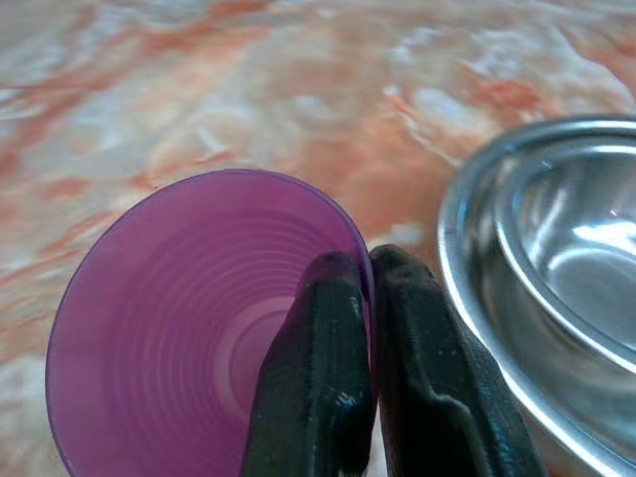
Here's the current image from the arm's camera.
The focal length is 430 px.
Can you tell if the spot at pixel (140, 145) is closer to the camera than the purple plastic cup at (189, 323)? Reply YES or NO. NO.
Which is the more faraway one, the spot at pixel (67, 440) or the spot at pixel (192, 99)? The spot at pixel (192, 99).
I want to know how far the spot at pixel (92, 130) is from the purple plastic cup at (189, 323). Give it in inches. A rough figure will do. 9 inches.
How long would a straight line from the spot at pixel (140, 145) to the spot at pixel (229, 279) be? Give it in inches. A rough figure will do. 7 inches.
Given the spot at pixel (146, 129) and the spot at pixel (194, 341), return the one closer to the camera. The spot at pixel (194, 341).
